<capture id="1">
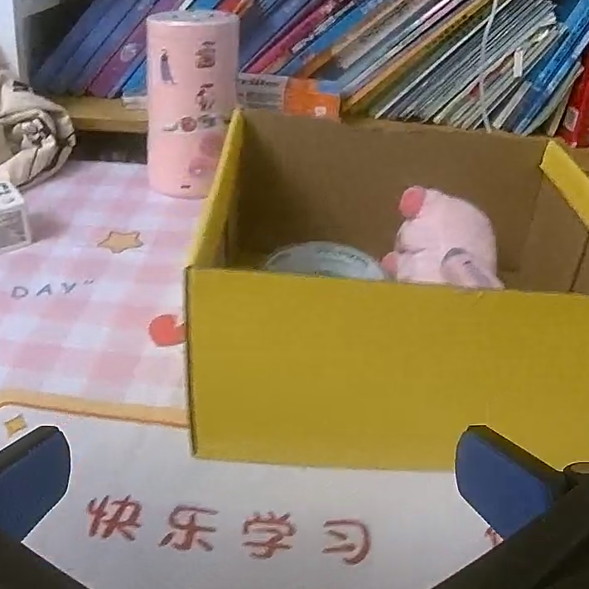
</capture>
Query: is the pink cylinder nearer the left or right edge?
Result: left
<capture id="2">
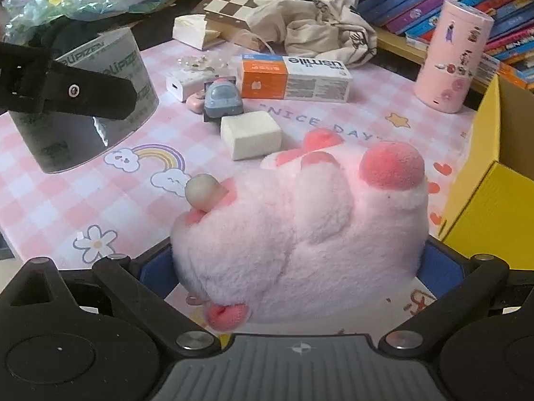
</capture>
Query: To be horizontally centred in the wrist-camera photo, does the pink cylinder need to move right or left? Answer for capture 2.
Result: left
